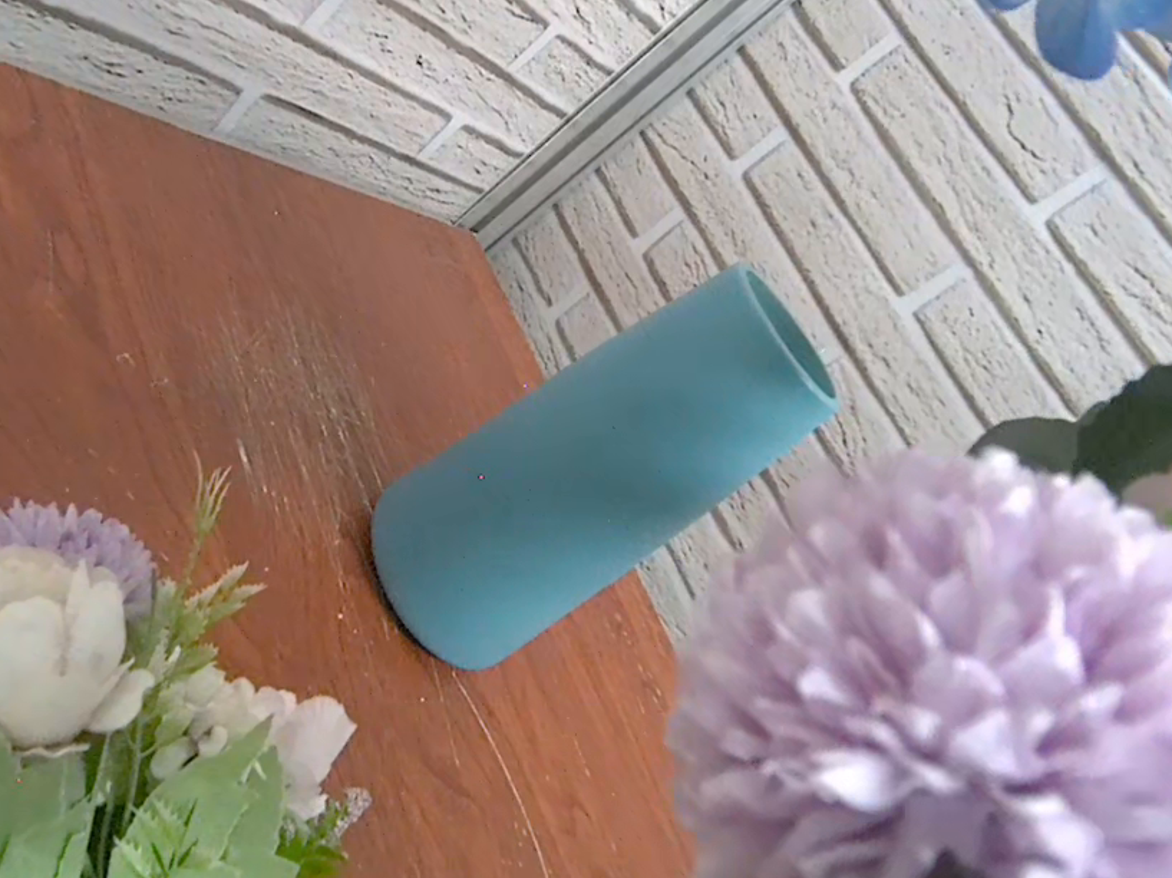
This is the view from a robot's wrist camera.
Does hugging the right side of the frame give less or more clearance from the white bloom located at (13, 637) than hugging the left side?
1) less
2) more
2

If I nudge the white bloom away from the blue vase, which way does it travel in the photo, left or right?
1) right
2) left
2

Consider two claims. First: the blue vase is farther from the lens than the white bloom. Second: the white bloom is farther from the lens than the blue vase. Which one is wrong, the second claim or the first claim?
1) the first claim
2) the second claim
2

